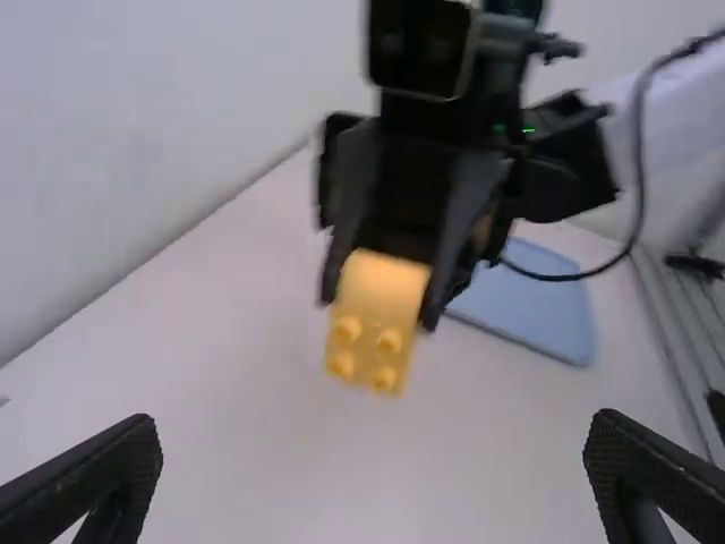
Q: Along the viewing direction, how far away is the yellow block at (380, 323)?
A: 155 millimeters
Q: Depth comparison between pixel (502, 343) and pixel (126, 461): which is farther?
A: Pixel (502, 343)
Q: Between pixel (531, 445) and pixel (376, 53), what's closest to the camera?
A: Pixel (376, 53)
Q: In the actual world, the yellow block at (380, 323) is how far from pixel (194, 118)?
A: 480 millimeters
